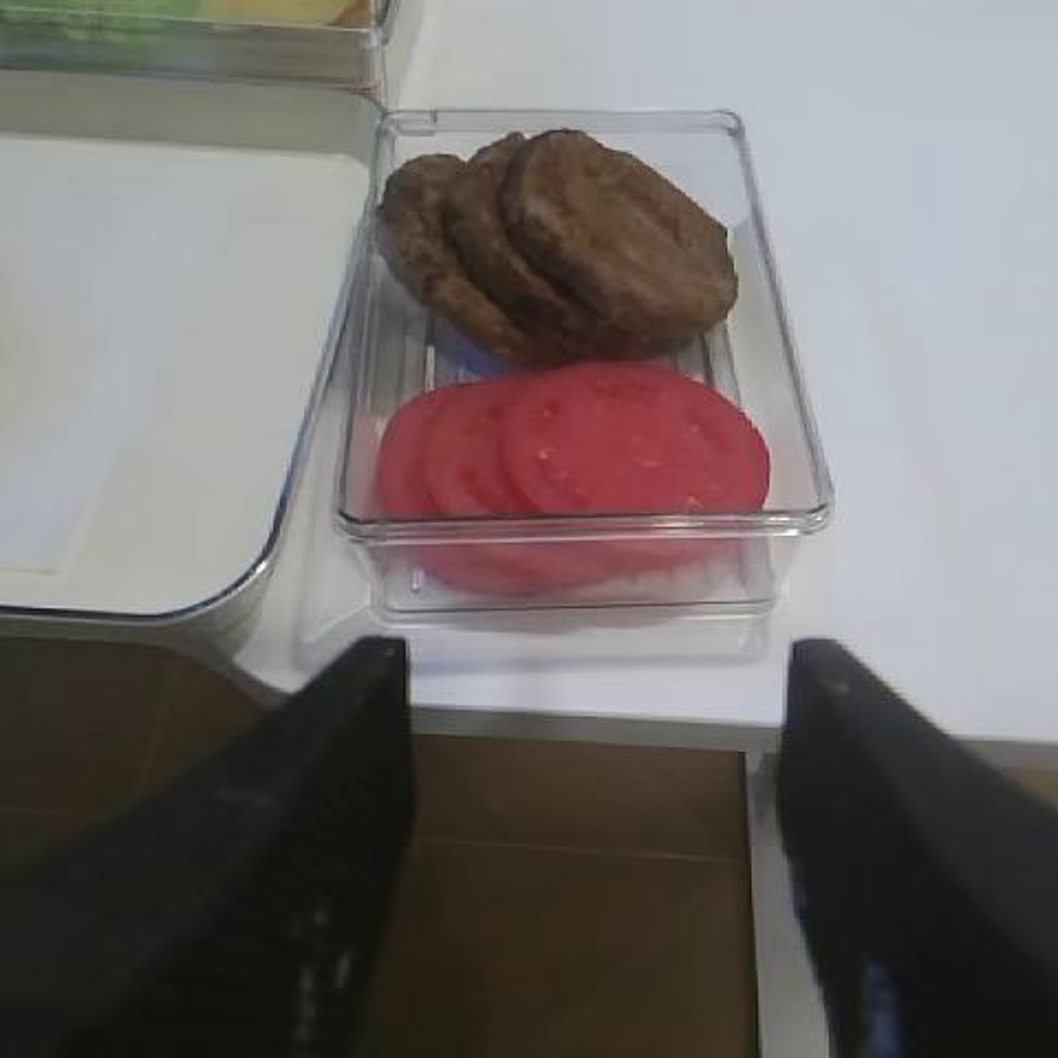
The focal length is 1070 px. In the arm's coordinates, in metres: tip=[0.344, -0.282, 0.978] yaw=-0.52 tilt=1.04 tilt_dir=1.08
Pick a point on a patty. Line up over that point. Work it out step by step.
Patty: at (594, 219)
Spot straight below the gripper: (617, 1030)
Error right in the image: about -0.006 m
Error up in the image: about 0.238 m
Image right, in the arm's axes = (cos(yaw), sin(yaw)) = (cos(-0.52), sin(-0.52)) = (0.868, -0.497)
Image up, in the arm's axes = (-sin(yaw), cos(yaw)) = (0.497, 0.868)
Move = error right * image right + error up * image up = -0.006 * (0.868, -0.497) + 0.238 * (0.497, 0.868) = (0.113, 0.210) m
Goal = tip + move = (0.344, -0.282) + (0.113, 0.210) = (0.457, -0.072) m
Length of the move = sqrt(0.113^2 + 0.210^2) = 0.238 m
Lined up before the move (within 0.02 m)? 0.238 >= 0.02, so no
